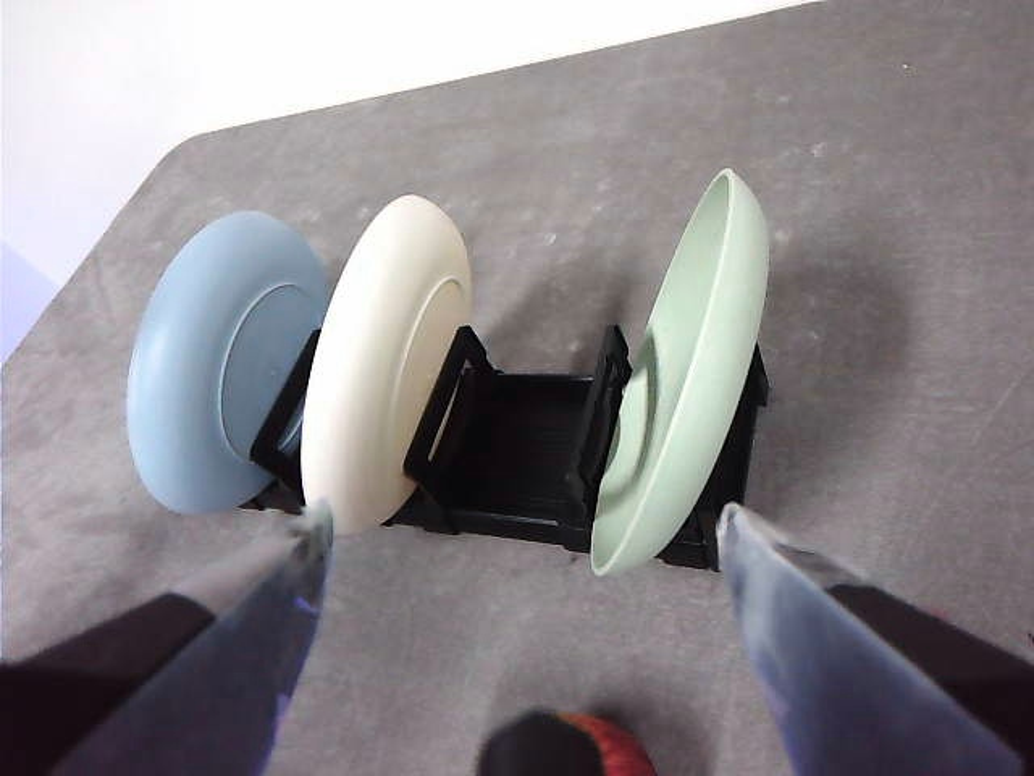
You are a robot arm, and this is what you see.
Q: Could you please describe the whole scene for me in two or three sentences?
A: A black rack on a grey surface holds three plates: one blue, one cream and one pale green. There is an empty space in the rack between the cream and green plates. Two gripper fingers reach in from the lower corners, and part of a red object shows at the bottom edge.
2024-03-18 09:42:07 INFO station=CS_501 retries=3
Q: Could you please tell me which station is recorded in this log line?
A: The station recorded is CS_501.
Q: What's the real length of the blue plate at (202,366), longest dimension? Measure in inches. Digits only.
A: 7.5
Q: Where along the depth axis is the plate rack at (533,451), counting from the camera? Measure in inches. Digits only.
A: 18.6
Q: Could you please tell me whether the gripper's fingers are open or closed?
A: They are open.
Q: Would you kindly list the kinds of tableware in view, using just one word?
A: Plates
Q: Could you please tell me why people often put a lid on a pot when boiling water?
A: A lid keeps the heat in, so the water boils sooner.
